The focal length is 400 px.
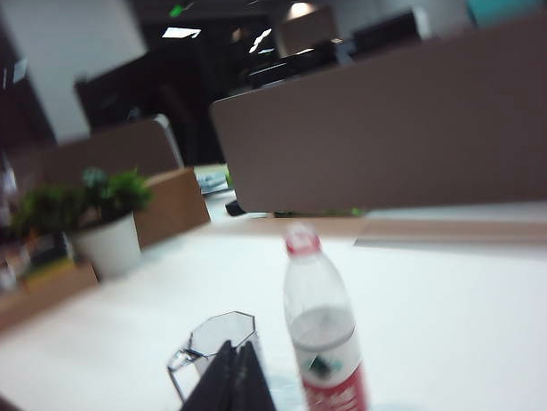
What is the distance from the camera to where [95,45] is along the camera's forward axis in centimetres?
467.2

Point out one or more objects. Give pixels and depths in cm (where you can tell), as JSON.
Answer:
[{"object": "mug", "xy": [223, 336]}, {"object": "bottle", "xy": [325, 336], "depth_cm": 36.1}, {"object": "potted plant", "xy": [108, 220], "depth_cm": 99.9}]

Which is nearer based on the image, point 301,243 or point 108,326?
point 301,243

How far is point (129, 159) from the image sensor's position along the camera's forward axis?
4.849 feet

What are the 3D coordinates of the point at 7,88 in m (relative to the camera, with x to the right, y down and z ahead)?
(-2.765, -1.217, 4.228)

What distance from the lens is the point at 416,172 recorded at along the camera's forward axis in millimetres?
816

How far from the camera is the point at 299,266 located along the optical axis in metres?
0.37

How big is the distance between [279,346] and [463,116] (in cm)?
50.5

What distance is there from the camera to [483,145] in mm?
721

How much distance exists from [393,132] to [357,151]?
9.3 centimetres

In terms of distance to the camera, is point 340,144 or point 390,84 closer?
point 390,84

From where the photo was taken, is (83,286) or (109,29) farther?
(109,29)

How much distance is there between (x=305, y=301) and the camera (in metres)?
0.36

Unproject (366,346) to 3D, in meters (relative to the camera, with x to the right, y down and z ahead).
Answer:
(0.122, 0.184, 0.530)

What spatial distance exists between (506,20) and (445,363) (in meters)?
0.52

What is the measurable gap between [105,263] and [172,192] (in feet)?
0.91

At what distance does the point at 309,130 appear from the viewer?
91.0 cm

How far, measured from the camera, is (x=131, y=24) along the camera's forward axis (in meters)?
4.87
